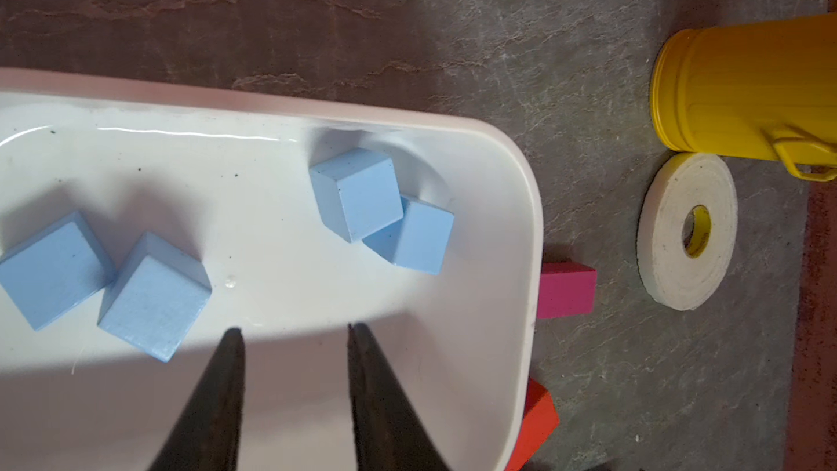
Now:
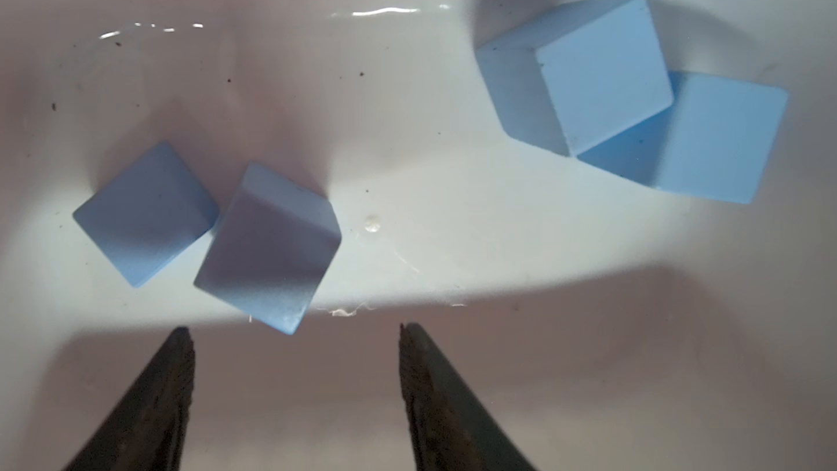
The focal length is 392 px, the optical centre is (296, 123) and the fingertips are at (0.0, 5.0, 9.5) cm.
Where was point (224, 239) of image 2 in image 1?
[125, 289]
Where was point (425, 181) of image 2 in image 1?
[270, 252]
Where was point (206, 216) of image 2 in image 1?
[107, 272]
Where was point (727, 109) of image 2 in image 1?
[427, 222]
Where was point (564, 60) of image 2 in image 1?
[351, 188]
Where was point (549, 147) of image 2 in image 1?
[342, 235]
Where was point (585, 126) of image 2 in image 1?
[359, 226]
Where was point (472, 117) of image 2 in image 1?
[302, 211]
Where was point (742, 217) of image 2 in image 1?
[439, 283]
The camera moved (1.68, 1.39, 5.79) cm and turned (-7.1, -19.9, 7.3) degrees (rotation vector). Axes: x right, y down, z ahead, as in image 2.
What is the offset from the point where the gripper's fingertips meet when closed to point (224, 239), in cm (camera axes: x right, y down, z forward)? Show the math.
Match in image 1: (125, 289)
Lens distortion: small
With the camera's turn undone = (125, 289) rotated by (7.1, 19.9, -7.3) degrees = (291, 234)
Shift in x = 291 − 224 = 67 px
Pixels from centre = 291 − 296 = -5 px
Depth = (focal length × move right − pixels from centre × move ahead) / shift = (392 × 1.68 − (-5) × 5.79) / 67 = (658.56 − (-28.95)) / 67 = 687.51 / 67 = 10.3 cm
Right of the camera = (x − centre x) × depth / focal length = (224 − 296) × 10.3 / 392 = -1.9 cm
Down from the camera = (y − centre y) × depth / focal length = (239 − 123) × 10.3 / 392 = 3.0 cm
From the fingertips = (right, down, depth) − fingertips = (-1.9, 3.0, 10.3) − (0.0, 5.0, 9.5) = (-1.9, -2.0, 0.8) cm
Would the fingertips close on that exact spot? no
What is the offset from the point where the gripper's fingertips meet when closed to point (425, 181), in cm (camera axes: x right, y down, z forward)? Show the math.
Match in image 1: (270, 252)
Lens distortion: small, but non-square pixels can throw off triangulation
Depth by eye ≈ 13.1 cm
Right of the camera = (x − centre x) × depth / focal length = (425 − 296) × 13.1 / 392 = 4.3 cm
Down from the camera = (y − centre y) × depth / focal length = (181 − 123) × 13.1 / 392 = 1.9 cm
From the fingertips = (right, down, depth) − fingertips = (4.3, 1.9, 13.1) − (0.0, 5.0, 9.5) = (4.3, -3.1, 3.6) cm
Would the fingertips close on that exact spot? no
